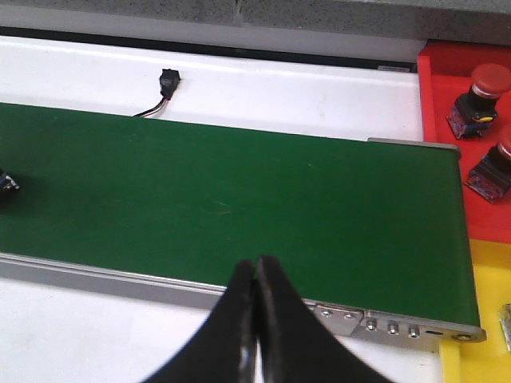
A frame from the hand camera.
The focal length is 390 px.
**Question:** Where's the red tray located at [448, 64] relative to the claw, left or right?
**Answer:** Right

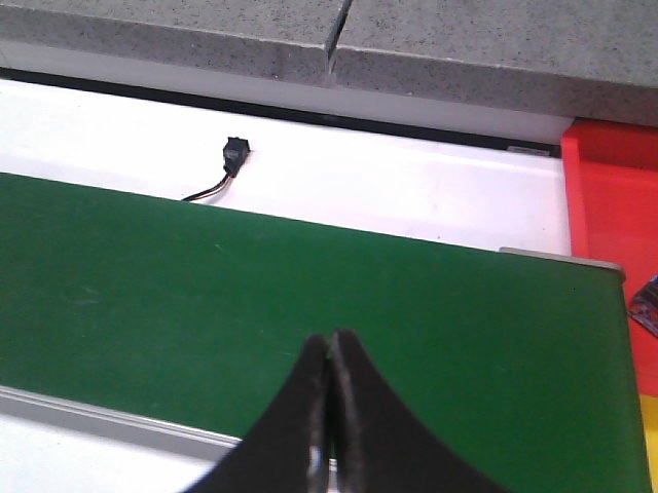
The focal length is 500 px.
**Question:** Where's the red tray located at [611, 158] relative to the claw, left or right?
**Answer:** Right

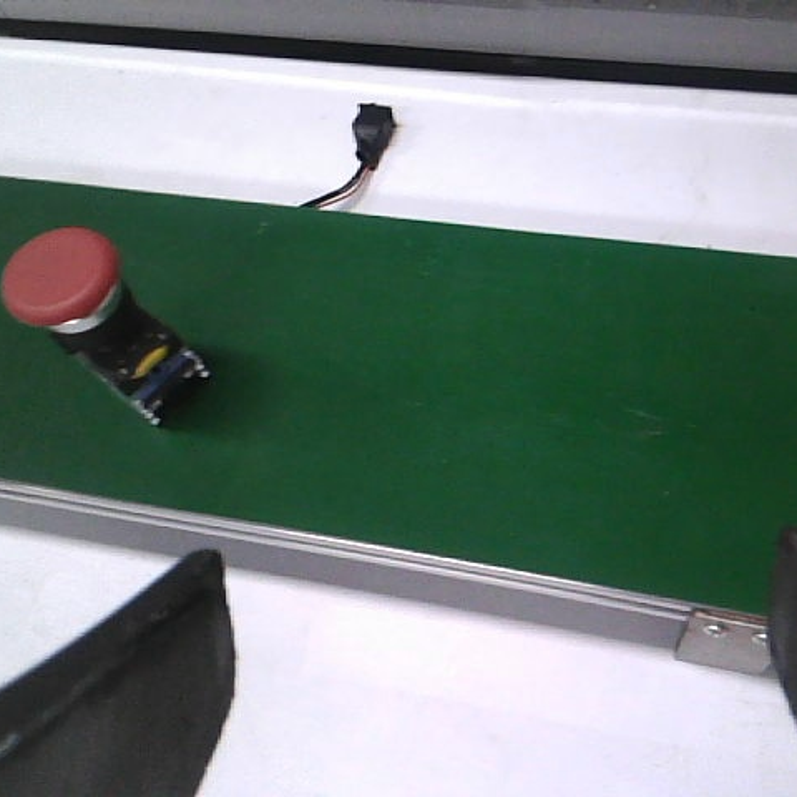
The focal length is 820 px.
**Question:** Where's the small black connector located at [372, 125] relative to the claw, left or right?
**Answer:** Left

